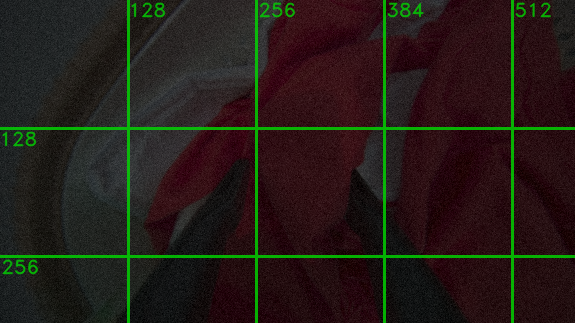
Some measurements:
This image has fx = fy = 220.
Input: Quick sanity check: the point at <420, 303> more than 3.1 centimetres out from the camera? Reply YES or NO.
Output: YES
